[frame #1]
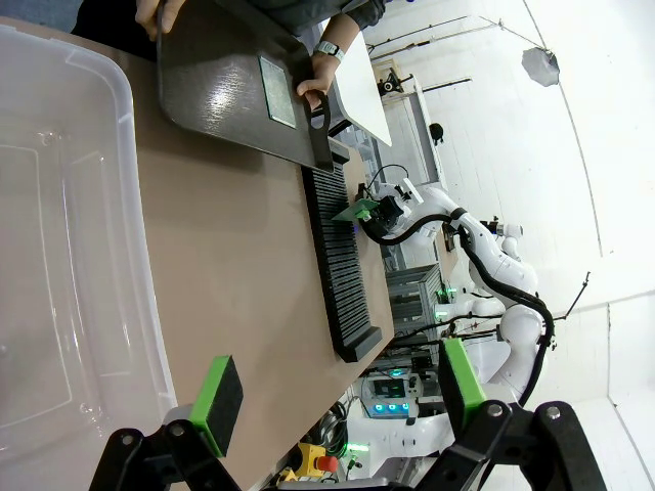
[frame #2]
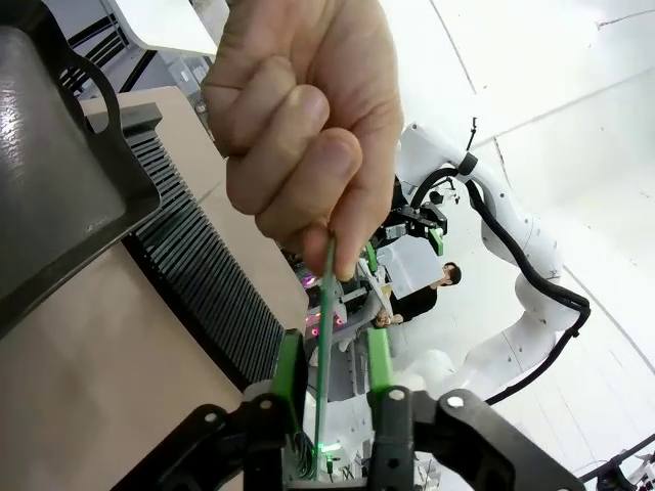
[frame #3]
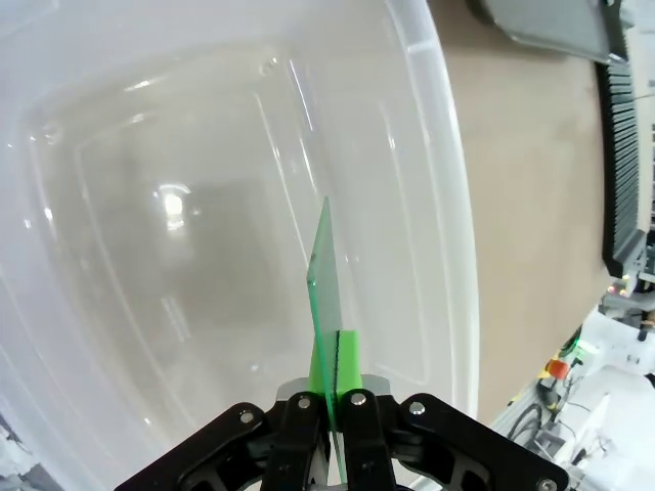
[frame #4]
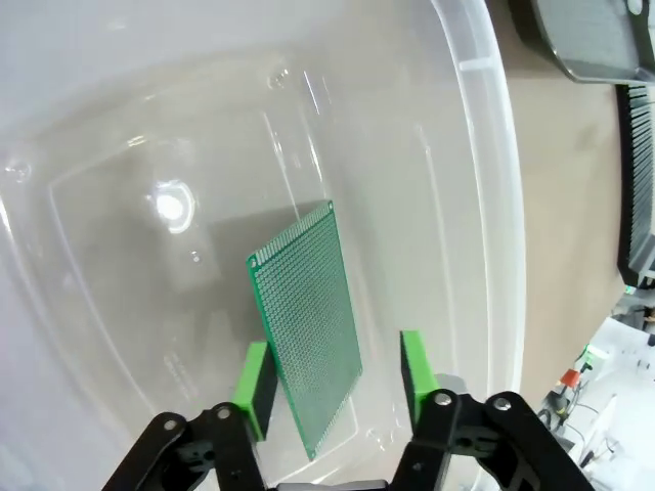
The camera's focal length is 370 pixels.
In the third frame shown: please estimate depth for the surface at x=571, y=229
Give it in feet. The camera is 1.5 feet from the surface at x=571, y=229.
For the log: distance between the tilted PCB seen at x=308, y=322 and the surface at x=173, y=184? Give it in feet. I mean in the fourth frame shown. Roughly 0.3 feet in a straight line.
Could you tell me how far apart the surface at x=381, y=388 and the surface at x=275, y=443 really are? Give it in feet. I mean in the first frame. Somewhere around 8.5 feet.
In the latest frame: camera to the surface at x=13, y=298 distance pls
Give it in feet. The depth is 0.4 feet.
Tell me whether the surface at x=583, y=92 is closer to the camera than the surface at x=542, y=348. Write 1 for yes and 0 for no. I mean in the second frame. 0
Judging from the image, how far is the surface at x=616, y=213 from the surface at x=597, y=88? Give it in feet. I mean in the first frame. Estimated: 4.4 feet.
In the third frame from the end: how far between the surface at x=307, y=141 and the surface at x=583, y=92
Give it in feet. About 15.0 feet.
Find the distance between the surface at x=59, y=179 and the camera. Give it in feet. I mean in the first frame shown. It's about 0.9 feet away.
